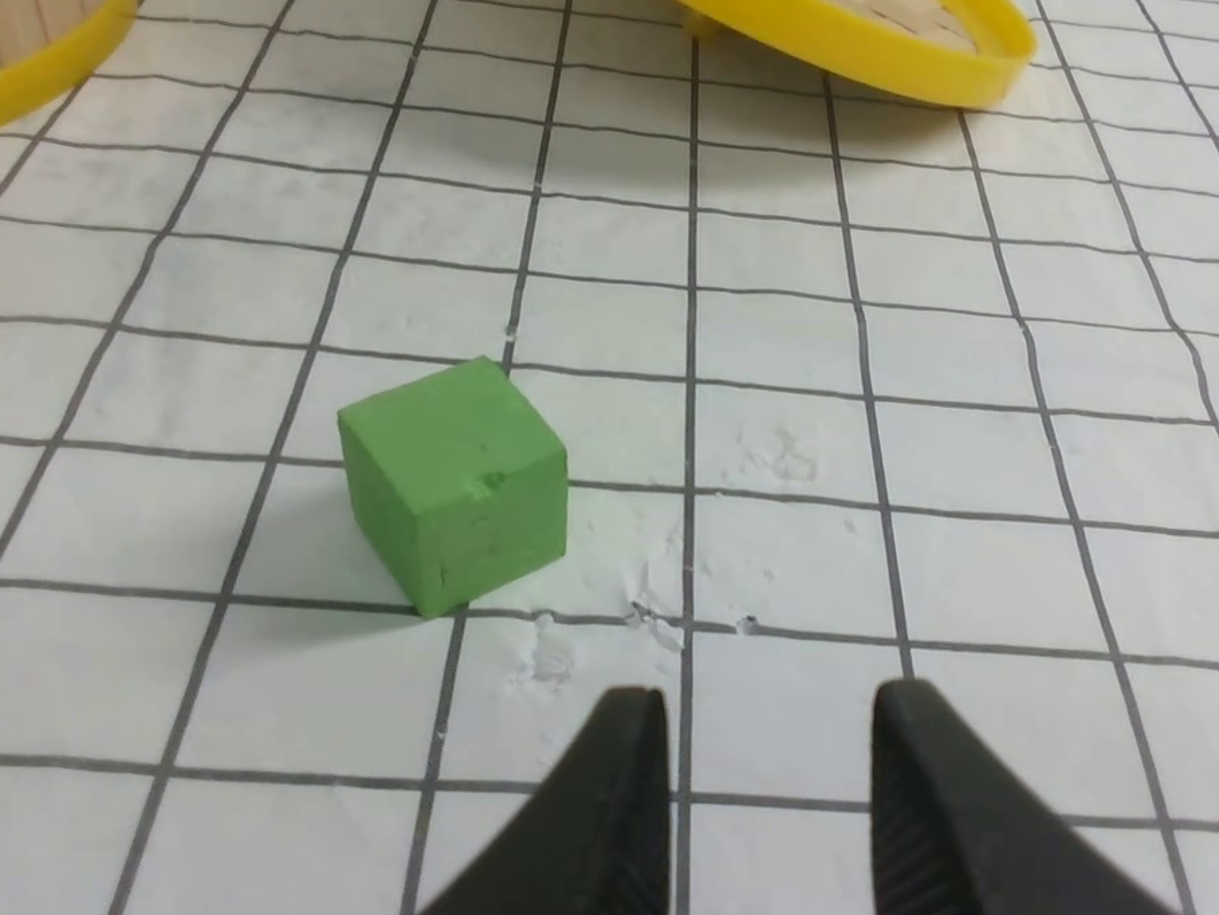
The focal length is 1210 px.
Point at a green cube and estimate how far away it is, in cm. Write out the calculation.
Pixel: (452, 448)
Edges: (412, 383), (506, 581)
Size in pixels = √((506 - 412)² + (581 - 383)²) = 219 px
Physical size ≈ 4.6 cm
Depth = focal length × physical size / size in pixels = 1210 × 4.6 / 219 = 25.4 cm
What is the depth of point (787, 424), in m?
0.31
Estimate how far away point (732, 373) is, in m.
0.32
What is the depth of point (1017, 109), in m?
0.44
